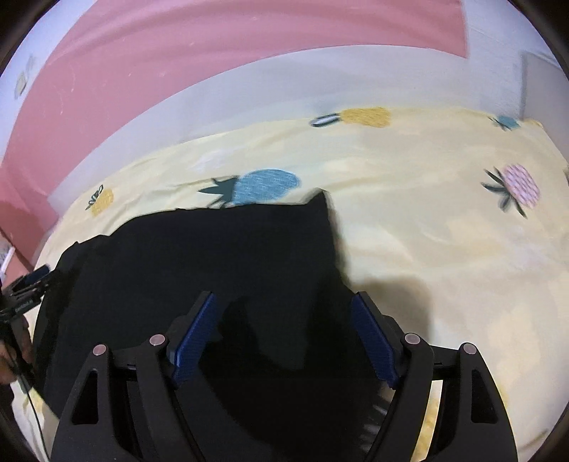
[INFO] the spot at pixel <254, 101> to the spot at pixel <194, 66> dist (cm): 17.3
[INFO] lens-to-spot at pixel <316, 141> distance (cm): 37.2
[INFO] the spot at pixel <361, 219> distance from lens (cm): 25.2
